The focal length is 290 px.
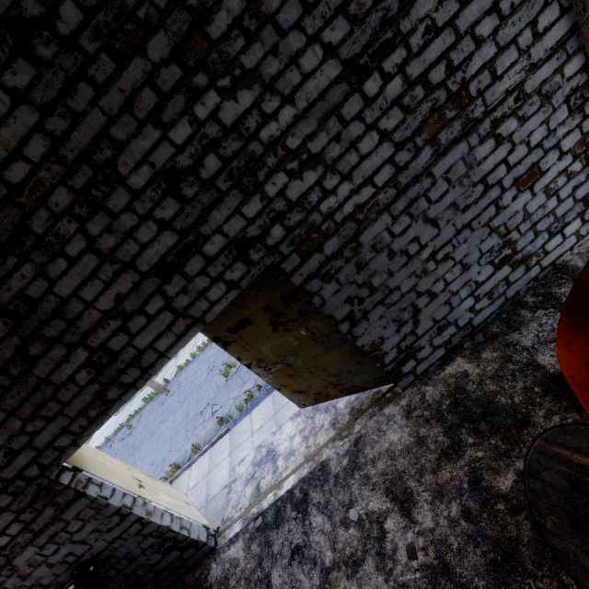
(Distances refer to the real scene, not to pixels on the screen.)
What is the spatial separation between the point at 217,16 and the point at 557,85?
4972 mm

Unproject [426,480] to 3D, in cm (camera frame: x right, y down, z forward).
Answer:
(210, 296, 468)

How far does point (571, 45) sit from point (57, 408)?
9.61 metres

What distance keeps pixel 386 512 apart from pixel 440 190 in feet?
17.1

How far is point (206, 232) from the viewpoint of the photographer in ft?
14.0

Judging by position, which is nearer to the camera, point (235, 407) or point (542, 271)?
point (542, 271)

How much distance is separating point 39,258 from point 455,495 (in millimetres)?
6753

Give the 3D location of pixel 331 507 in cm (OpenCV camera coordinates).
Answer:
(69, 393, 543)

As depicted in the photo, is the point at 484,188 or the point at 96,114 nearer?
the point at 96,114

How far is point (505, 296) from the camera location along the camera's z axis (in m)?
5.68

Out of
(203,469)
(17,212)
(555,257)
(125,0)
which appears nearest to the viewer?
(125,0)

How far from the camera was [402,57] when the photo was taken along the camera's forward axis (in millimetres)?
3943

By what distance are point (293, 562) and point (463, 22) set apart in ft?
29.1

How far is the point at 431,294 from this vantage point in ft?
17.5

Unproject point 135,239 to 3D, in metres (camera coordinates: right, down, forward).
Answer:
(-2.22, -0.77, 4.12)

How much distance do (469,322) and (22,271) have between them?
7.37 meters

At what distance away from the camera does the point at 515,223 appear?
16.9ft

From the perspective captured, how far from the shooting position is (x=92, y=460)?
21.9 ft

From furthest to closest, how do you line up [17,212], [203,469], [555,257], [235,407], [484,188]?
[235,407] > [203,469] > [555,257] > [484,188] > [17,212]

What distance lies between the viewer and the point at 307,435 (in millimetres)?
7270

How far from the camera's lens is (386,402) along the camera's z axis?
618 cm

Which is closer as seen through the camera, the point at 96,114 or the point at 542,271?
the point at 96,114

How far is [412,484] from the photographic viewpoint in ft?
15.6
